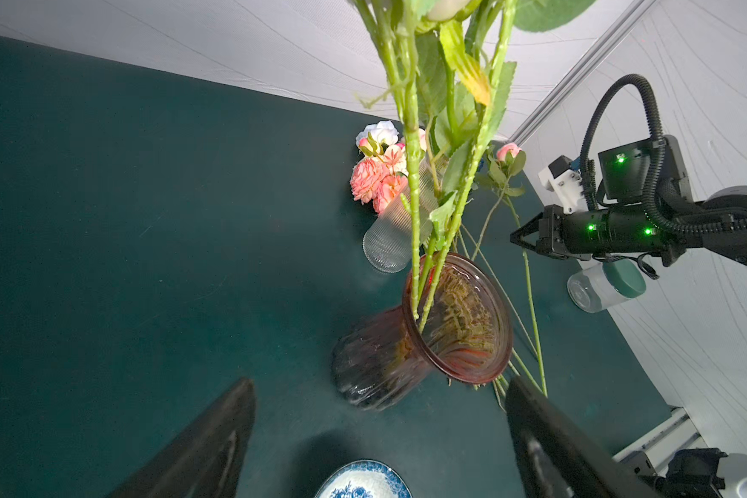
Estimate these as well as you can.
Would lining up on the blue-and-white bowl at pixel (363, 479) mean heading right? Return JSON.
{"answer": false}
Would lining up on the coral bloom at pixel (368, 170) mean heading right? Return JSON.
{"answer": false}
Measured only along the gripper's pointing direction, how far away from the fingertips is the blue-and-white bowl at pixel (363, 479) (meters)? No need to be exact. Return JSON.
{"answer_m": 0.09}
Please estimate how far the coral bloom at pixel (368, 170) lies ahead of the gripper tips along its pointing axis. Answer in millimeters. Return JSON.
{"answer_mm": 402}
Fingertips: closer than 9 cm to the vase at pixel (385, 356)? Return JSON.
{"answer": false}
